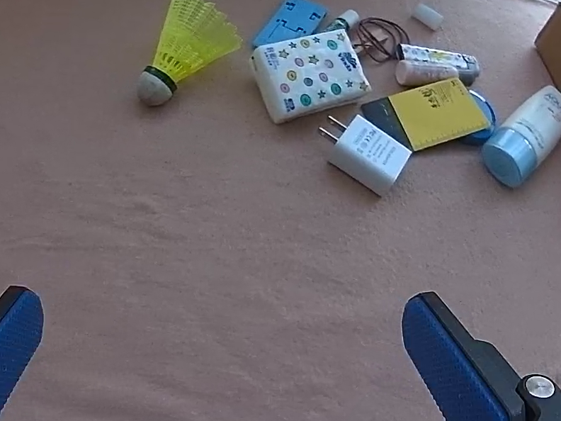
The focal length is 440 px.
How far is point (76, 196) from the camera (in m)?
0.276
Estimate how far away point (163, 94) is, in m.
0.299
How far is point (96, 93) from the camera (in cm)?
31.8
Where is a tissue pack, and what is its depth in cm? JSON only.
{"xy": [310, 85], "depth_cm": 29.4}
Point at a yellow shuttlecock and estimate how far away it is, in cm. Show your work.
Pixel: (188, 55)
Endpoints: (143, 68), (220, 11)
Span in pixels = sqrt((220 - 143)^2 + (68 - 11)^2) = 96 px
Real span ≈ 6.8 cm
Depth = focal length * real span / span in pixels = 440 * 6.8 / 96 = 31.2 cm
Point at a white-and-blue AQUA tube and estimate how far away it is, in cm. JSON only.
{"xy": [528, 137], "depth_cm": 28.2}
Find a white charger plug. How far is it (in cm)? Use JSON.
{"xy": [367, 152], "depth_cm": 27.5}
